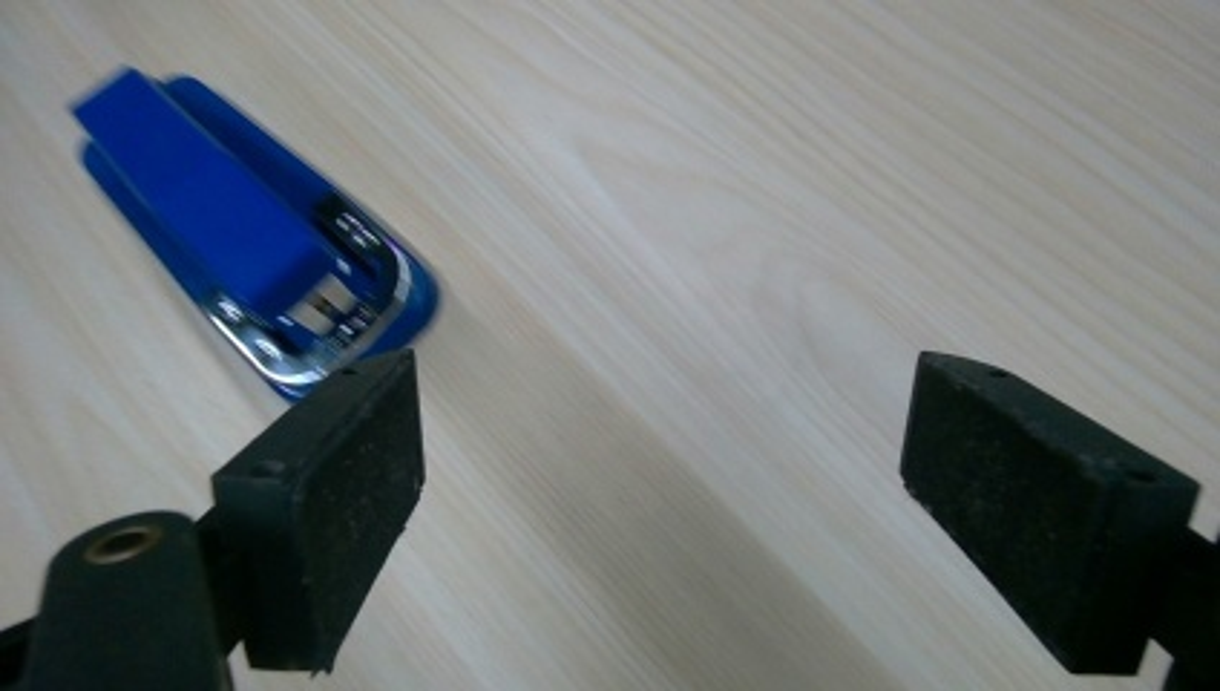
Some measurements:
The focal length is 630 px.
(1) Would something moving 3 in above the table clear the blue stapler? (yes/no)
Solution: Yes
